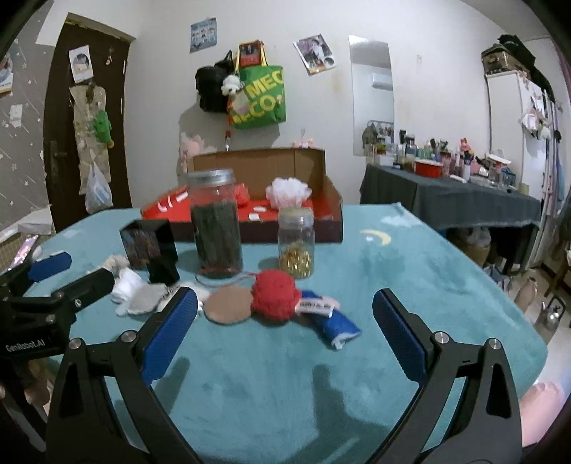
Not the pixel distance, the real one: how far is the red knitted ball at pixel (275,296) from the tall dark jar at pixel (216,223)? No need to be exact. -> About 10cm
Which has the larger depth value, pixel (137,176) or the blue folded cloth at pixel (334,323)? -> Pixel (137,176)
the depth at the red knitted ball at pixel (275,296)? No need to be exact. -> About 19cm
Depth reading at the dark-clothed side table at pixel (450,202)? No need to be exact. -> About 72cm
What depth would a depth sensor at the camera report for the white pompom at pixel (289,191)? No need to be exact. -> About 47cm
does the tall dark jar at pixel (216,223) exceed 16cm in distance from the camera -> Yes
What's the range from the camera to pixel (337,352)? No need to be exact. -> About 15cm
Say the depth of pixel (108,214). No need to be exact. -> About 56cm
